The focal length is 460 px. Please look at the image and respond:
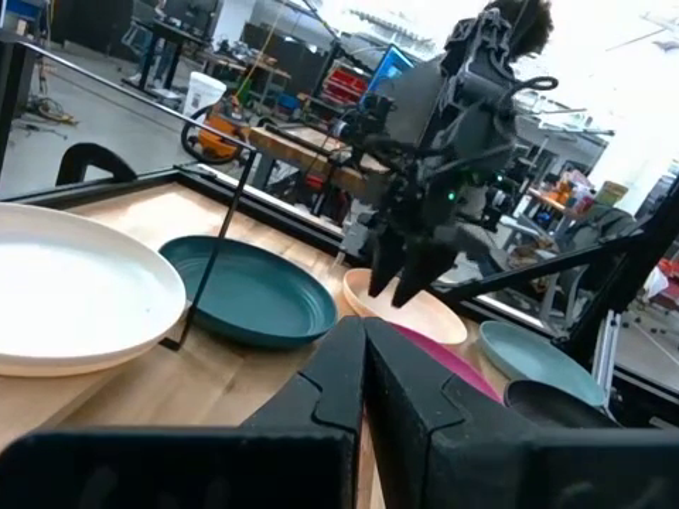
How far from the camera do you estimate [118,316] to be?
1.041 ft

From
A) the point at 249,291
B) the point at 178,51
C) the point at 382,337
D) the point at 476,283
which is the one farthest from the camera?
the point at 178,51

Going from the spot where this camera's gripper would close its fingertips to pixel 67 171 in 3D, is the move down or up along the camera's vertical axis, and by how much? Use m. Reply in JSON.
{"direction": "up", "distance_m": 0.135}

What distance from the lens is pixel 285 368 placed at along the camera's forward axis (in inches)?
16.55

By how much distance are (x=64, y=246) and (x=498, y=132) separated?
0.399m

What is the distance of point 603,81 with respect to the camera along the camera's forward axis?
14.367 ft

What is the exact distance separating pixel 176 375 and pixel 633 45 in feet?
17.178

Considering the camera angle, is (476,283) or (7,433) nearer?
(7,433)

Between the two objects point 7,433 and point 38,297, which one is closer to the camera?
point 7,433

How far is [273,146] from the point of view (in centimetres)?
181.0

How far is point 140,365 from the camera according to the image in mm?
346

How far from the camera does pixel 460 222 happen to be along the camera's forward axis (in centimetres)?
46.0

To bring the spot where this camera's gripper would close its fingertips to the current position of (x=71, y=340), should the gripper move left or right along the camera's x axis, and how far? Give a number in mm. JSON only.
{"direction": "left", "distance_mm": 173}

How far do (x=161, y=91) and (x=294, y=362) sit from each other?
5.263m

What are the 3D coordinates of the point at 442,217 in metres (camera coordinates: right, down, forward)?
(0.103, -0.038, 0.465)

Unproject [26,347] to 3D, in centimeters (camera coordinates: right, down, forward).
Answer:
(-18.2, 5.4, 25.7)

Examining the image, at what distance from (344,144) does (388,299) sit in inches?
59.79

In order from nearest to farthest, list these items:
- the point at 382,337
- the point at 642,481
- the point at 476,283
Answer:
the point at 642,481
the point at 382,337
the point at 476,283

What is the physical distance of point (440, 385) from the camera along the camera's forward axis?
0.230ft

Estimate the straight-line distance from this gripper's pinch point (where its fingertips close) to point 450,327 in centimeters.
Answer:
56.1

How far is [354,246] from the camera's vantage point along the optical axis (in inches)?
30.40

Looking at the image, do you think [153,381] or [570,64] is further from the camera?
[570,64]

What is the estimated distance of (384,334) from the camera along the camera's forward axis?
0.092m

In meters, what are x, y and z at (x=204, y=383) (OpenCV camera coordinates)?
(-0.107, 0.103, 0.357)

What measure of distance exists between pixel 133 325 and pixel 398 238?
0.325 m

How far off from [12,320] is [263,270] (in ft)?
1.027

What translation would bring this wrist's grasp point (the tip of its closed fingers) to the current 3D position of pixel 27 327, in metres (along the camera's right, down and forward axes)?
(-0.197, 0.025, 0.161)
